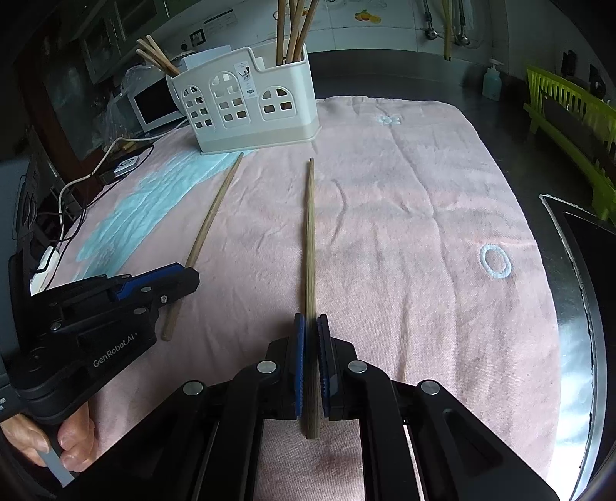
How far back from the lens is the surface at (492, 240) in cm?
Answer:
Approx. 13.7 centimetres.
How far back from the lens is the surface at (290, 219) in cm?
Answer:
Approx. 18.5 centimetres.
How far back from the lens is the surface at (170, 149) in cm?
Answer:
Approx. 41.9 centimetres.
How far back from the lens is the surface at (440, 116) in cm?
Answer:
Approx. 29.2 centimetres.
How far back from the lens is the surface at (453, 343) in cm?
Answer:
Approx. 10.5 centimetres.
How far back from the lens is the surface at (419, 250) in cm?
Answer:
Approx. 14.5 centimetres.
